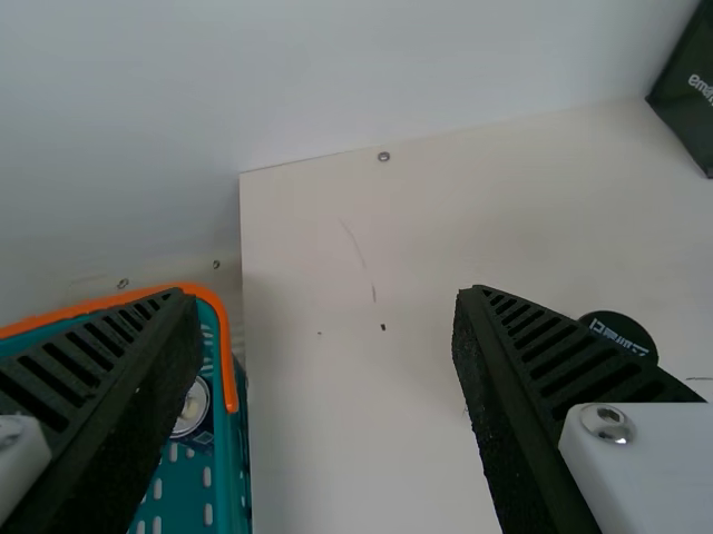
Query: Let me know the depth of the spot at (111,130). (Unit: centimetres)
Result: approx. 43.6 cm
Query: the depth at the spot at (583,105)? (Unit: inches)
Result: approx. 20.0 in
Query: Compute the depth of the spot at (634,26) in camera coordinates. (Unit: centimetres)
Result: approx. 43.0 cm
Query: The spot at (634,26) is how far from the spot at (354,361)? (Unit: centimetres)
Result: approx. 43.0 cm
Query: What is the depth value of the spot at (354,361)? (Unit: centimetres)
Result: approx. 38.4 cm
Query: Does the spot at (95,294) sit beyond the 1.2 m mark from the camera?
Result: no
